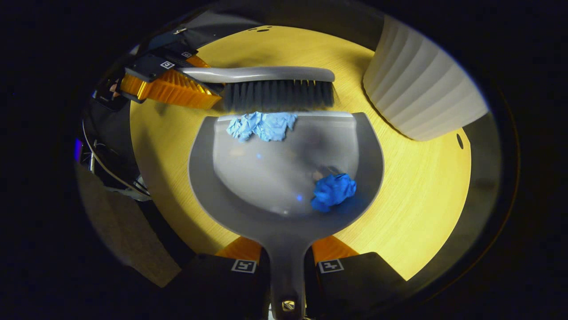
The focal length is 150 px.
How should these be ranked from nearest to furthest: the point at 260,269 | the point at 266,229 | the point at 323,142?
the point at 260,269
the point at 266,229
the point at 323,142

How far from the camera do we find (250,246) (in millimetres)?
96

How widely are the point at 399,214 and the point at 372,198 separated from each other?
108mm

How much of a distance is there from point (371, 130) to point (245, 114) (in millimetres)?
159

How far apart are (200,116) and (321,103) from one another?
0.194 metres

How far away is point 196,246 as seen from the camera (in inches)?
6.13

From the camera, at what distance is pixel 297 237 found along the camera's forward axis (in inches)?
4.24

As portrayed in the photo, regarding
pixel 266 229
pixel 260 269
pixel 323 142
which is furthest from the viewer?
pixel 323 142

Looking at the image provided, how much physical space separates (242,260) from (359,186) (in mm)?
137

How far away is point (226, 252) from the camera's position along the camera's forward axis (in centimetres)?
8.1

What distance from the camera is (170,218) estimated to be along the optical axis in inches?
6.39

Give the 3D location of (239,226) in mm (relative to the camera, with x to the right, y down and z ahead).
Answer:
(-42, 66, 116)

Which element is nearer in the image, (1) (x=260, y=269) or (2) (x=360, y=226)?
(1) (x=260, y=269)

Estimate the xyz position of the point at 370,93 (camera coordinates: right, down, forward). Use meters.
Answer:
(0.139, -0.128, 0.172)

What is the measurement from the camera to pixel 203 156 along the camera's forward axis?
6.00 inches

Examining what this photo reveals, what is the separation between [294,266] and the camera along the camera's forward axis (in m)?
0.071

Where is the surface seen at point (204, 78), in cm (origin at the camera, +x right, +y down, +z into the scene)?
(-8.5, -10.2, 10.6)

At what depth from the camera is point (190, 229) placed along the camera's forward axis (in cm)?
16.1

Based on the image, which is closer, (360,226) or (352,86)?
(360,226)

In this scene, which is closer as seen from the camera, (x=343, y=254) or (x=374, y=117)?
(x=343, y=254)

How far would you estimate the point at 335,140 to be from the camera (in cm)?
16.7

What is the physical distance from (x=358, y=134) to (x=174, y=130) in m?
0.301

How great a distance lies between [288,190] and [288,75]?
14.3 centimetres
